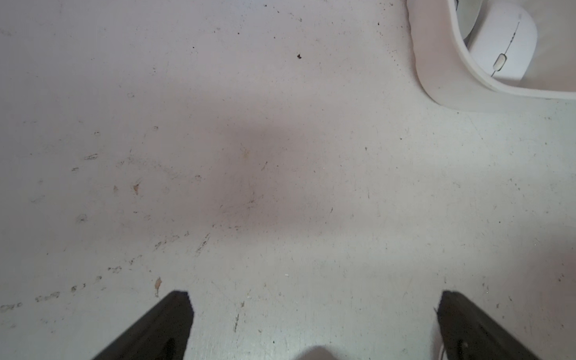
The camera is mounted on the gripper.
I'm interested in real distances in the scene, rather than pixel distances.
A straight line from the spot at (336, 196) to the spot at (523, 58) would be 21.7 centimetres long.
distance from the spot at (305, 120) to the spot at (28, 357) is roughly 22.1 centimetres
The estimated distance from the spot at (386, 105) to the spot at (43, 205) is 26.2 centimetres.
